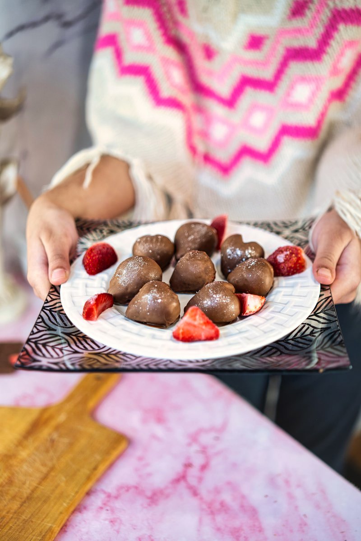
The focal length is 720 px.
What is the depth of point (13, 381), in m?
0.981
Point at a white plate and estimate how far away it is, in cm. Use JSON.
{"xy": [162, 341], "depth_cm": 70.0}
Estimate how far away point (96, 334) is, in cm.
70.5
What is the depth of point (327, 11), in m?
0.921
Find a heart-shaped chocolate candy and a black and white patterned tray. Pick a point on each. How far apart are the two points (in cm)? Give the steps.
Heart-shaped chocolate candy: at (217, 302), depth ≈ 74.2 cm
Black and white patterned tray: at (270, 357), depth ≈ 67.8 cm
Difference across the image ≈ 6.8 cm
Depth difference = 74.2 - 67.8 = 6.4 cm
Distance = √(difference across the image² + depth difference²) = √(6.8² + 6.4²) = 9.3 cm
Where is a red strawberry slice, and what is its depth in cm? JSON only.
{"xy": [195, 327], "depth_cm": 70.1}
